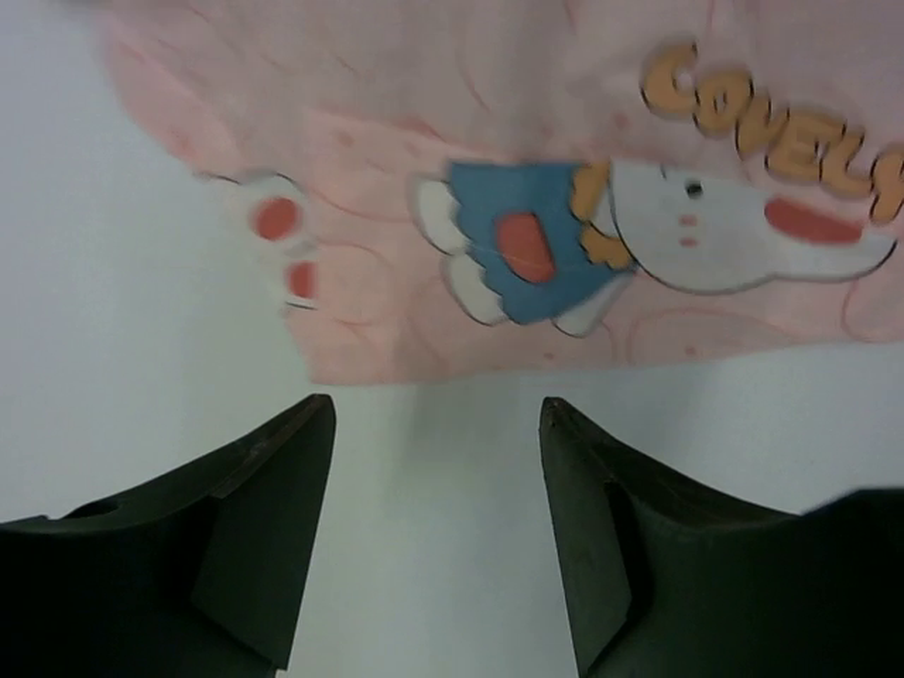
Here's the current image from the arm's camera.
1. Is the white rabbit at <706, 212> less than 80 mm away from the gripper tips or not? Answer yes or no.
no
